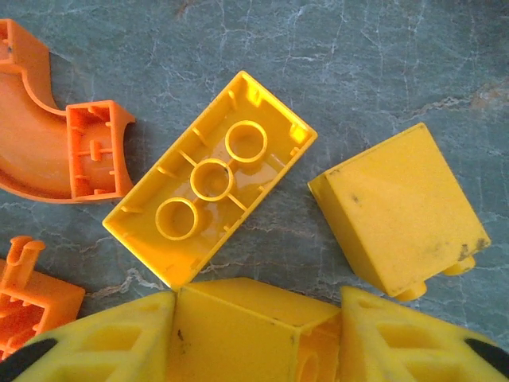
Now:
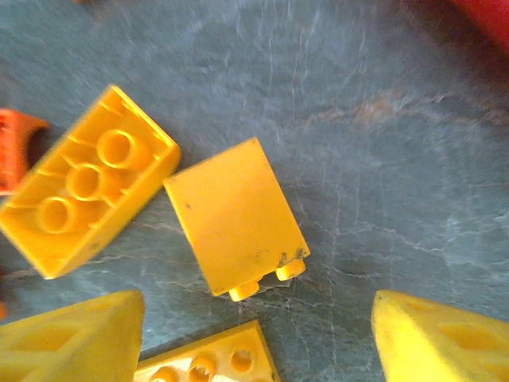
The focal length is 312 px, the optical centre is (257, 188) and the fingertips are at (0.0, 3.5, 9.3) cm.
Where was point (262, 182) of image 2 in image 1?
[436, 170]
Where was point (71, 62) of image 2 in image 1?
[158, 51]
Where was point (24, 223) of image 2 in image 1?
[133, 230]
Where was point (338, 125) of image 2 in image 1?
[454, 113]
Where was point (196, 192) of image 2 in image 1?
[362, 184]
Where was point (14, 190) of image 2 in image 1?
[121, 192]
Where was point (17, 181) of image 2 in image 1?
[121, 182]
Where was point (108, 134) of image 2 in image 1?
[236, 126]
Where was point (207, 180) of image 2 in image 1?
[374, 169]
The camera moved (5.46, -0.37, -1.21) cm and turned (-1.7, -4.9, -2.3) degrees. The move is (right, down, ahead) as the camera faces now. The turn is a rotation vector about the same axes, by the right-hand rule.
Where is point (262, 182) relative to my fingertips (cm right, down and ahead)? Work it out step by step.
Match in image 1: (436, 170)
Lens distortion: small
With the camera's turn undone = (436, 170) rotated by (1.7, 4.9, 2.3) degrees = (475, 168)
Disparity in x = 475 - 262 = 213 px
Pixels from centre = 475 - 257 = 218 px
Depth = (focal length * move right - pixels from centre * move ahead) / disparity = (312 * 5.46 - 218 * (-1.21)) / 213 = (1703.52 - (-263.78)) / 213 = 1967.3 / 213 = 9.2 cm
Right of the camera = (x - centre x) * depth / focal length = (262 - 257) * 9.2 / 312 = 0.1 cm
Down from the camera = (y - centre y) * depth / focal length = (182 - 188) * 9.2 / 312 = -0.2 cm
Offset = (right, down, depth) - fingertips = (0.1, -0.2, 9.2) - (0.0, 3.5, 9.3) = (0.1, -3.7, -0.1) cm
Is that point where the fingertips would close? no
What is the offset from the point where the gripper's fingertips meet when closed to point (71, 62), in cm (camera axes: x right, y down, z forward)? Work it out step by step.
Match in image 1: (158, 51)
Lens distortion: small
With the camera's turn undone = (158, 51) rotated by (1.7, 4.9, 2.3) degrees = (191, 40)
Disparity in x = 191 - 71 = 120 px
Pixels from centre = 191 - 257 = -66 px
Depth = (focal length * move right - pixels from centre * move ahead) / disparity = (312 * 5.46 - (-66) * (-1.21)) / 120 = (1703.52 - 79.86) / 120 = 1623.66 / 120 = 13.5 cm
Right of the camera = (x - centre x) * depth / focal length = (71 - 257) * 13.5 / 312 = -8.0 cm
Down from the camera = (y - centre y) * depth / focal length = (62 - 188) * 13.5 / 312 = -5.5 cm
Offset = (right, down, depth) - fingertips = (-8.0, -5.5, 13.5) - (0.0, 3.5, 9.3) = (-8.0, -9.0, 4.2) cm
Is that point where the fingertips would close? no
